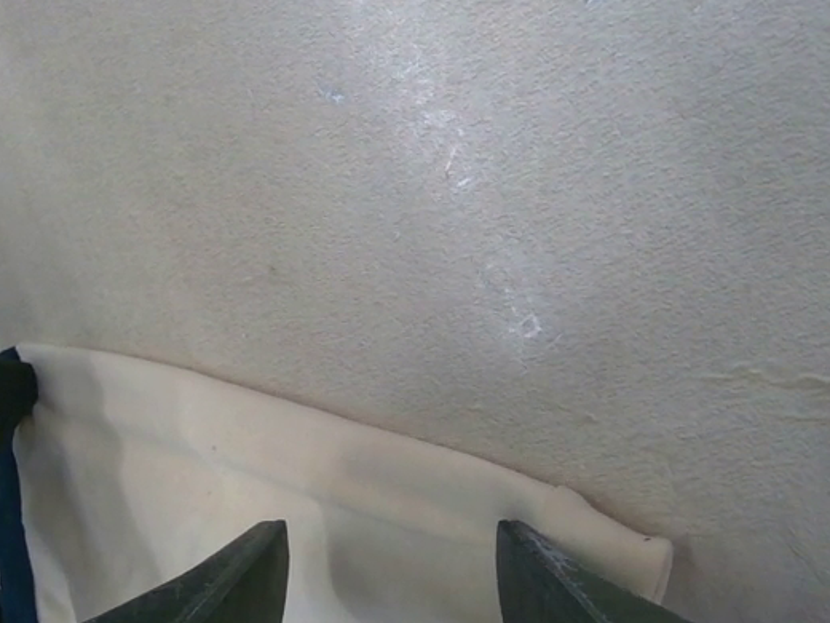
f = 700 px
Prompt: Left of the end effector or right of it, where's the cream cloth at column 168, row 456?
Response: I'm going with left.

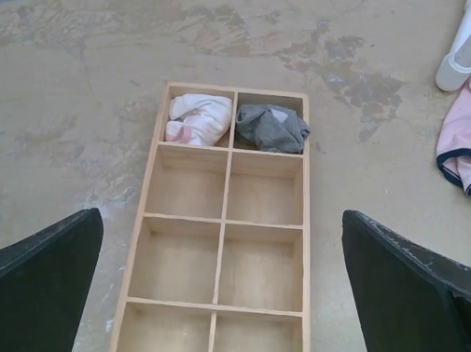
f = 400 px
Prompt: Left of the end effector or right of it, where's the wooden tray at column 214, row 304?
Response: I'm going with left.

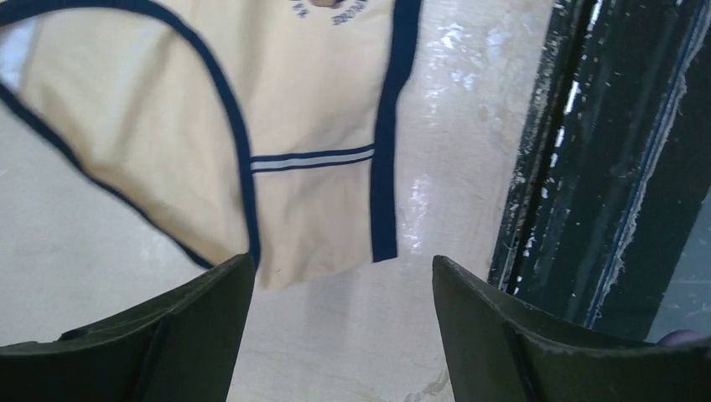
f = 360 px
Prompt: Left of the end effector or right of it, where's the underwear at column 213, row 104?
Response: I'm going with left.

